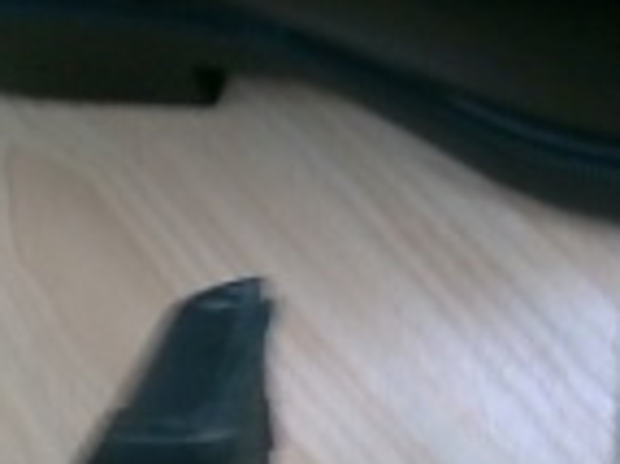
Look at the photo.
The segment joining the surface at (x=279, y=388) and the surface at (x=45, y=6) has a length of 9.5 cm.
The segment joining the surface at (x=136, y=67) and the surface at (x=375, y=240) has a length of 6.8 cm.
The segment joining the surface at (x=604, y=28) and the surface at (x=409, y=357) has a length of 6.9 cm.
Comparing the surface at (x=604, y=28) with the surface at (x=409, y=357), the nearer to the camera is the surface at (x=604, y=28).
